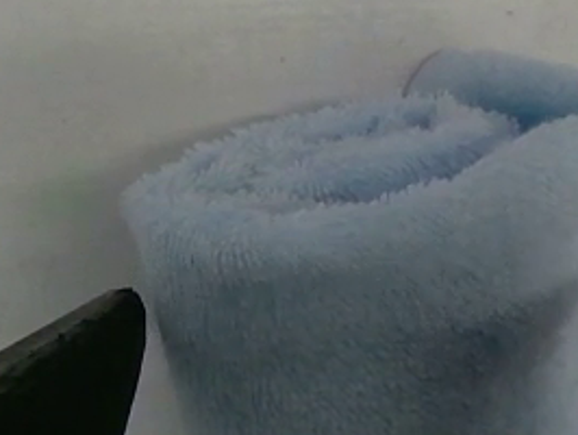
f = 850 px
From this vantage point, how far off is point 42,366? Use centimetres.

11.6 centimetres.

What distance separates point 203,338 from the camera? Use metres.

0.162 metres.

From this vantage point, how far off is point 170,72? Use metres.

0.200 metres.

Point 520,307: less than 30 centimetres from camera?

Yep.

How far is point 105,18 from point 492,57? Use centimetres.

9.3 centimetres.

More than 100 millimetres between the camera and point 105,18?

Yep.

